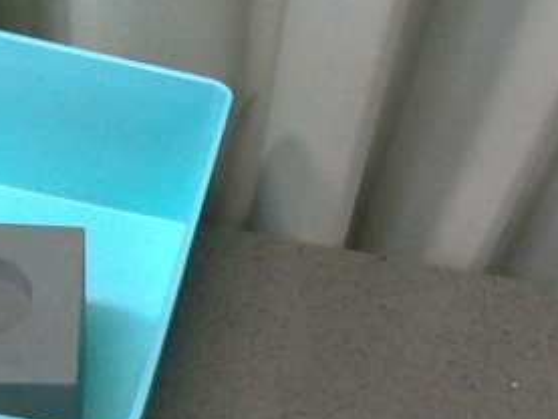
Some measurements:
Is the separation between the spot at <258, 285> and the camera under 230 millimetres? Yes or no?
No

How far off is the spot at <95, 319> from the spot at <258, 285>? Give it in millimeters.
99 millimetres

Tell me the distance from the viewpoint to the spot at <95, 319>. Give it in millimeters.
439 millimetres

